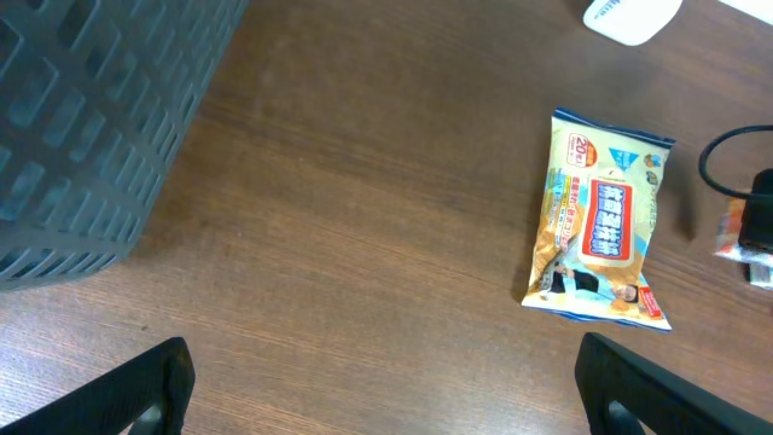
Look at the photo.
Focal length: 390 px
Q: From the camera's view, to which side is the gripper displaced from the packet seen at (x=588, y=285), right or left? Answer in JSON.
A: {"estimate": "left"}
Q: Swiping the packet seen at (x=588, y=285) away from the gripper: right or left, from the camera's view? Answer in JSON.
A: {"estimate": "right"}
